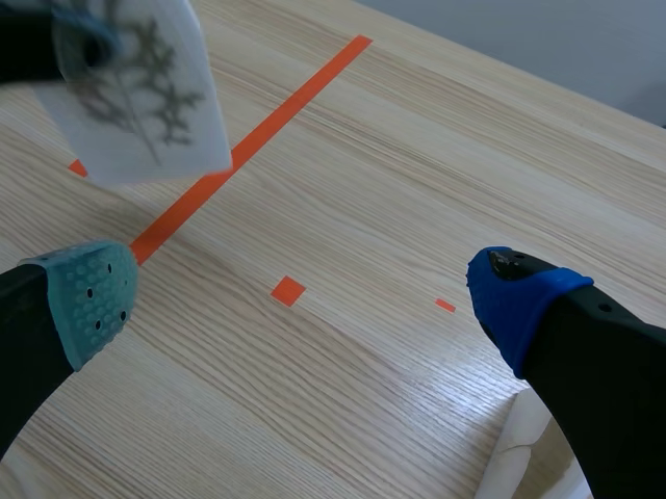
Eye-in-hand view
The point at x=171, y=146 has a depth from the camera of 240 mm.
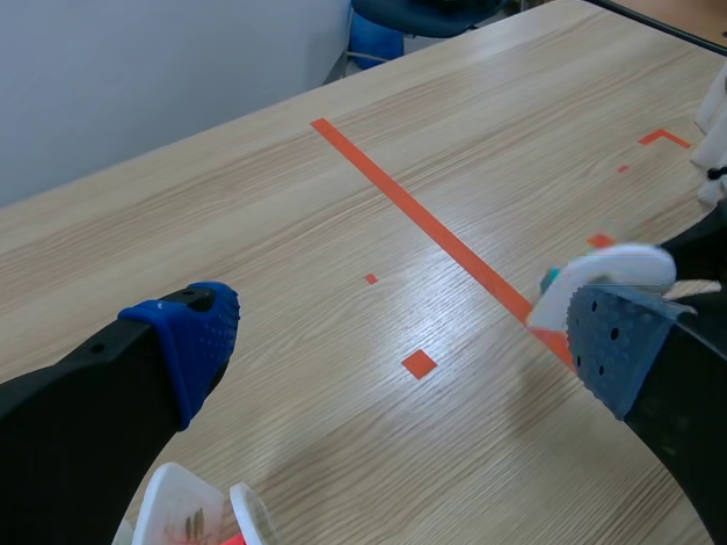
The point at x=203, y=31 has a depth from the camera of 1056 mm.
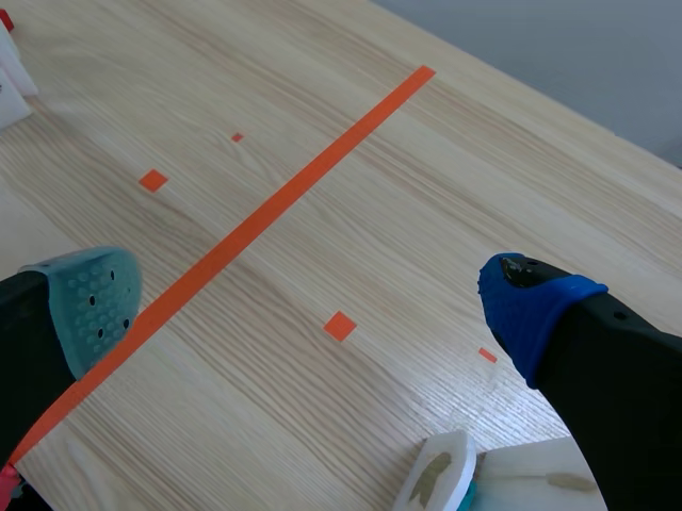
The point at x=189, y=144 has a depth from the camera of 398 mm.
